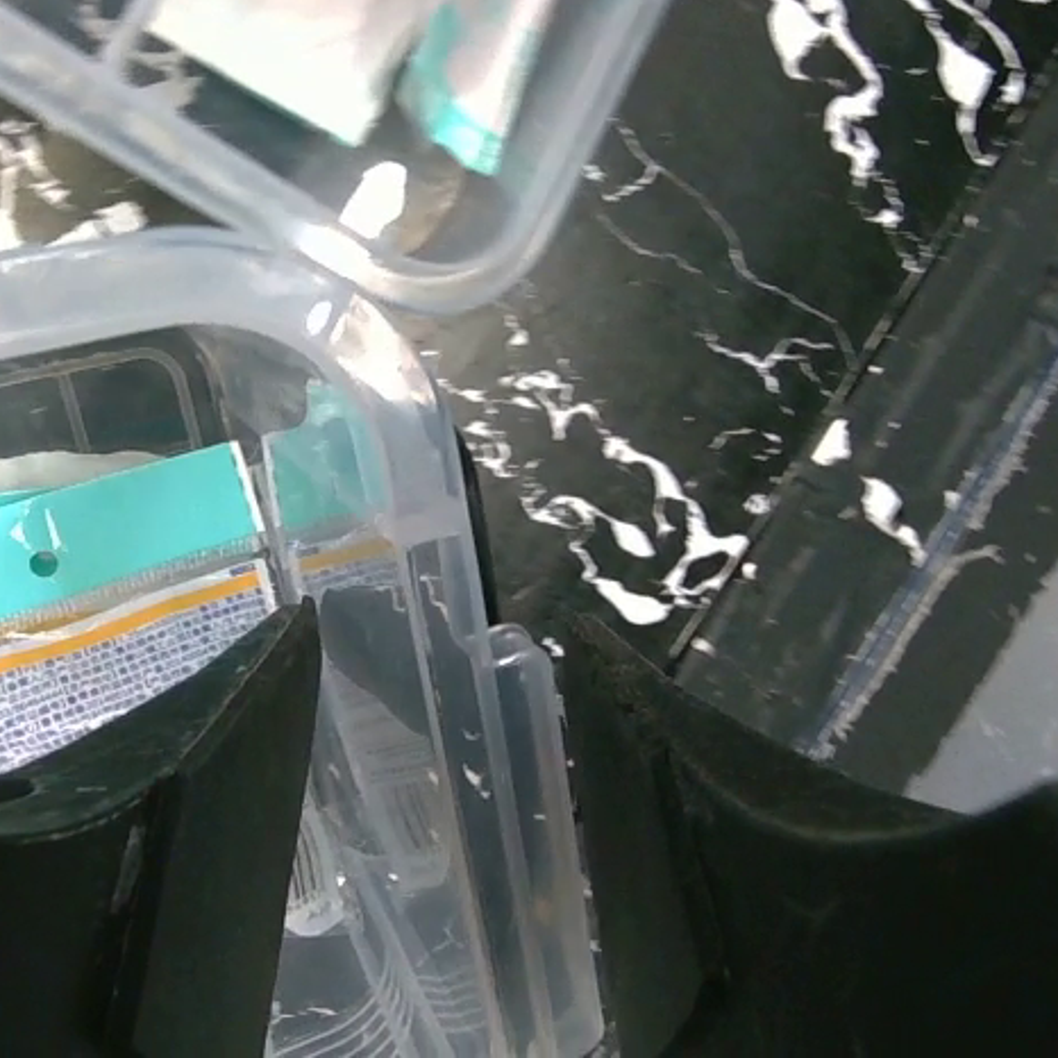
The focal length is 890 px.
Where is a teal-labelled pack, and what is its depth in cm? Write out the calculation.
Position in the image: (3, 564)
Opposite edges: (11, 505), (44, 611)
Span in pixels = sqrt((44 - 11)^2 + (611 - 505)^2) = 111 px
True span ≈ 2.0 cm
Distance = focal length * true span / span in pixels = 890 * 2.0 / 111 = 16.0 cm
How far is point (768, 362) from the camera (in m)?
0.250
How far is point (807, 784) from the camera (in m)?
0.078
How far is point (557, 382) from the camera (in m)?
0.228
